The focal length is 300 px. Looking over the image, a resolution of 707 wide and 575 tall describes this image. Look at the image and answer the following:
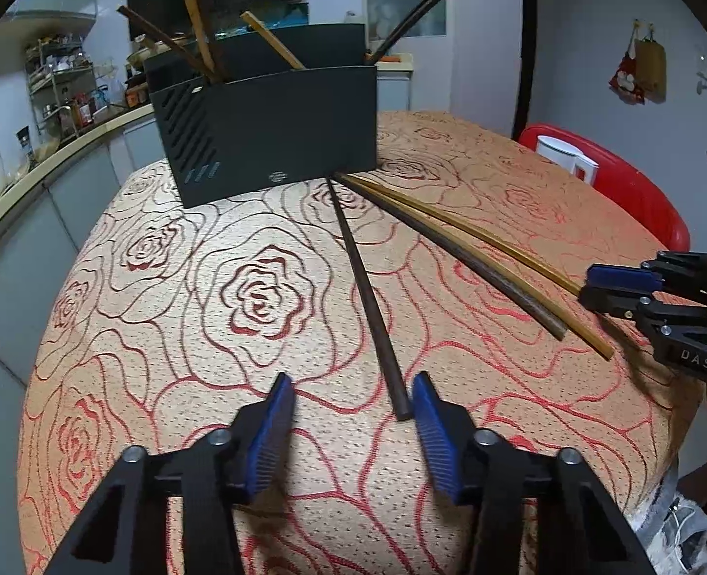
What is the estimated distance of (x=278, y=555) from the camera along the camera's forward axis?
2.90 inches

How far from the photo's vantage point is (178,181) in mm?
244

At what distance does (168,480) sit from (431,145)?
432 millimetres

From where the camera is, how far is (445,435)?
7.9 centimetres

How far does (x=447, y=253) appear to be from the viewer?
194 millimetres

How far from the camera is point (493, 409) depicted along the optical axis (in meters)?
0.12

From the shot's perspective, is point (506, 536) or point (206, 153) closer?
point (506, 536)

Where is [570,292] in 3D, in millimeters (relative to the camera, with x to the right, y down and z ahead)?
(147, 1, 167)

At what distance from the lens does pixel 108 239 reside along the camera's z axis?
0.797 ft

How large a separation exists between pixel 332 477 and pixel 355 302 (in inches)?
3.62

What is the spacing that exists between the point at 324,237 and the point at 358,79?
0.16 m

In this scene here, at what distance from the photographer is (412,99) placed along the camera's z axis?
40.27 inches

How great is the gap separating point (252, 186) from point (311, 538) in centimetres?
28.5

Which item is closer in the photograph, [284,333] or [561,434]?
[561,434]

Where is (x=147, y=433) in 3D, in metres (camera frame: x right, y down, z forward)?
(-0.098, 0.067, 0.106)

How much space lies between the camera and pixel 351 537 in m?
0.08

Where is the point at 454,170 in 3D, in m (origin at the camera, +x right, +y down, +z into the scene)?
(0.113, -0.131, 0.305)

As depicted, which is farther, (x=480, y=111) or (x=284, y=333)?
(x=480, y=111)

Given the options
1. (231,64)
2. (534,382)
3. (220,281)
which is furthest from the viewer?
(231,64)

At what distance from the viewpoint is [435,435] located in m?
0.08

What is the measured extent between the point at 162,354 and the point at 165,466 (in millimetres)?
94

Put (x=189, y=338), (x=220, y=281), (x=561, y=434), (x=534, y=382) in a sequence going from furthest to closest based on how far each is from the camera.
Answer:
1. (x=220, y=281)
2. (x=189, y=338)
3. (x=534, y=382)
4. (x=561, y=434)

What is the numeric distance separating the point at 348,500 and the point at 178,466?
62 millimetres
